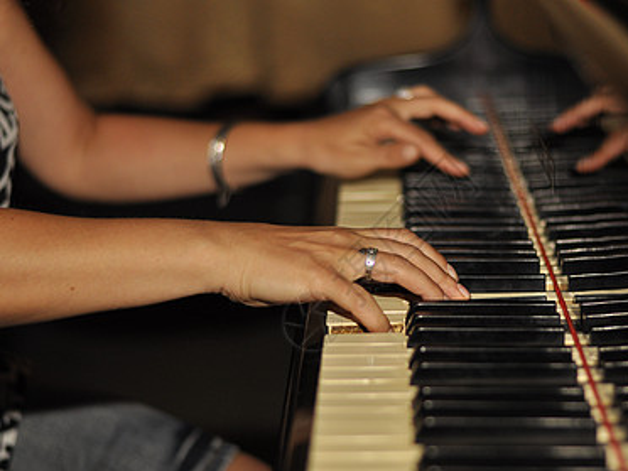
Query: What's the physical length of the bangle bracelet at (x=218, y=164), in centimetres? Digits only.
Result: 6.0
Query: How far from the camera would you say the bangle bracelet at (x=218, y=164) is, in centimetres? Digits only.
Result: 97.1
